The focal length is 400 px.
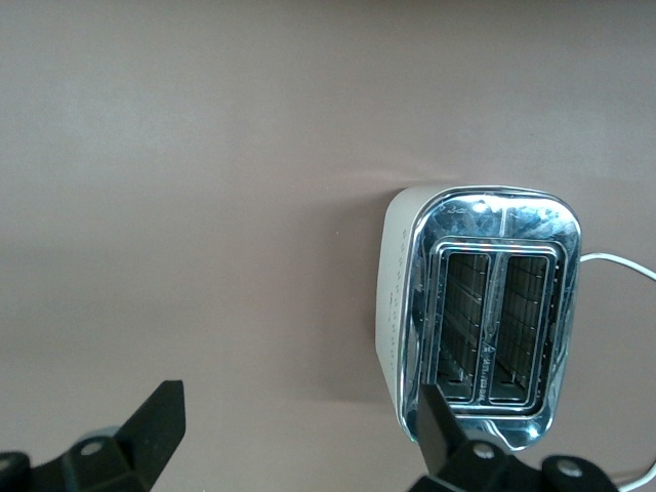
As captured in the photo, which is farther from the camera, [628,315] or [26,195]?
[628,315]

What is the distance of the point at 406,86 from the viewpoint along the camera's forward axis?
488 millimetres

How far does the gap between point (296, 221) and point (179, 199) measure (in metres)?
0.151

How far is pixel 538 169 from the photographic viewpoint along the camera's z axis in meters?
0.509

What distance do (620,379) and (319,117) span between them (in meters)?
0.555

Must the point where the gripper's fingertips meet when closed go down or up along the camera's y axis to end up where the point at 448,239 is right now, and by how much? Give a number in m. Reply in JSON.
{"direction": "up", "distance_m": 0.067}

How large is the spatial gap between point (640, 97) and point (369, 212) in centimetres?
37.2

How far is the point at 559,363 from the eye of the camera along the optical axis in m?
0.359

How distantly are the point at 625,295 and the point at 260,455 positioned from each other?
556mm

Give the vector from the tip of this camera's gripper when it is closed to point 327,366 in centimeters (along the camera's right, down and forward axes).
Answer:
(0.6, 10.3, 38.0)

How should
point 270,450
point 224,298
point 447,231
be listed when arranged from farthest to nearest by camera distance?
point 270,450 → point 224,298 → point 447,231

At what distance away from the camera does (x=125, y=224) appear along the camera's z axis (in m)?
0.506

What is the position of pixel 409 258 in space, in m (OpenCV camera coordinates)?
(0.068, 0.010, 0.344)

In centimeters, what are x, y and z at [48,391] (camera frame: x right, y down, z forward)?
(-38.8, 19.7, 54.0)

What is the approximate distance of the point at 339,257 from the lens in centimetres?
52.0

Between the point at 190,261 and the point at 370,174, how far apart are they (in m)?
0.259

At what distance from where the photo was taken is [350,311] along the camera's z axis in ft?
1.746

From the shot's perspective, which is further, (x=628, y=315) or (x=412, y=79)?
(x=628, y=315)

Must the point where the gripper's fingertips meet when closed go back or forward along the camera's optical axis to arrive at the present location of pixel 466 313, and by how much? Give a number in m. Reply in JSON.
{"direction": "forward", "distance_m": 0.208}

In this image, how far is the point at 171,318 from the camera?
20.78 inches

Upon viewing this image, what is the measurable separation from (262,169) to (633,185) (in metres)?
0.484

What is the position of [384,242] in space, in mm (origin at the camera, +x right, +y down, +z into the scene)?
(66, -6, 486)

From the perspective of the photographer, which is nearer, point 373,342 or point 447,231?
point 447,231

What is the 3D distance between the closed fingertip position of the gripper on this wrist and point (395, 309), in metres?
0.227

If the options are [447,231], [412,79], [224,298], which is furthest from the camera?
[224,298]

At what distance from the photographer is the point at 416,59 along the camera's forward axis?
48.3cm

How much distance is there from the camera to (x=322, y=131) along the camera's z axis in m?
0.494
